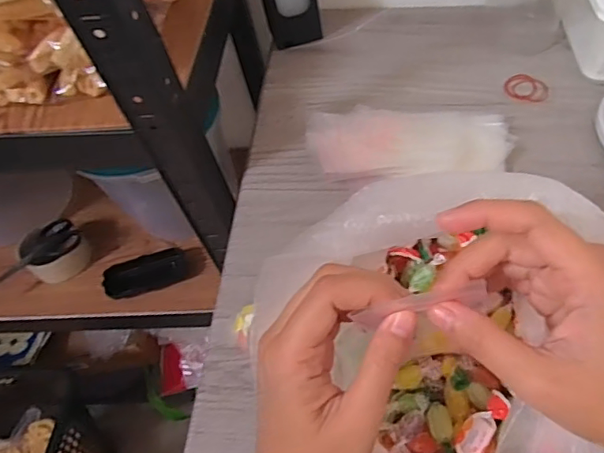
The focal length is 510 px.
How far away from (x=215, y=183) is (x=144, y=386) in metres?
0.72

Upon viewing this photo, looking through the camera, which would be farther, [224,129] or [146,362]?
[146,362]

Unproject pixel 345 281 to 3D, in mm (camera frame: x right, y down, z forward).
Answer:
(19, 23, 215)

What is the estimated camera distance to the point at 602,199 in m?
0.43

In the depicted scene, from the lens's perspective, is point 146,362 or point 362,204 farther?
point 146,362

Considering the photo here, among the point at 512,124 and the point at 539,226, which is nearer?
the point at 539,226

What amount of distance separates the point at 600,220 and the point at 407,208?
10.6 centimetres

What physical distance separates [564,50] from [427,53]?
163mm

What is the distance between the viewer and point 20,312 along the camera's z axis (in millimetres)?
816

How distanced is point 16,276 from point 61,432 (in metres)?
0.28

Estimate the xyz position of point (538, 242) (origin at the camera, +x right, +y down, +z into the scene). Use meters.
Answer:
(0.094, 0.006, 0.190)

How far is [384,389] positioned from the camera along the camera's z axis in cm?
21.3

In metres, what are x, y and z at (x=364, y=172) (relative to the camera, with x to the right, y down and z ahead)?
(0.058, -0.049, 0.454)

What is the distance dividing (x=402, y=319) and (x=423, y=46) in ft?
1.62

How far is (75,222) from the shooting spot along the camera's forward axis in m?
0.89

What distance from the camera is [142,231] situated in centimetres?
87.7

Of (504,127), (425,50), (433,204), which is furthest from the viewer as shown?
(425,50)

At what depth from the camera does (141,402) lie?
3.741 feet

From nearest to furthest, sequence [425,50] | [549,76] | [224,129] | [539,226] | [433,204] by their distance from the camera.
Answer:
[539,226] < [433,204] < [549,76] < [425,50] < [224,129]

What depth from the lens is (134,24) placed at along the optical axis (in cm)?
38.5

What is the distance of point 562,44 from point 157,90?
45.4 centimetres

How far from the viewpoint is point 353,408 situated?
214mm

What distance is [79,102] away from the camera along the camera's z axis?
0.48 metres
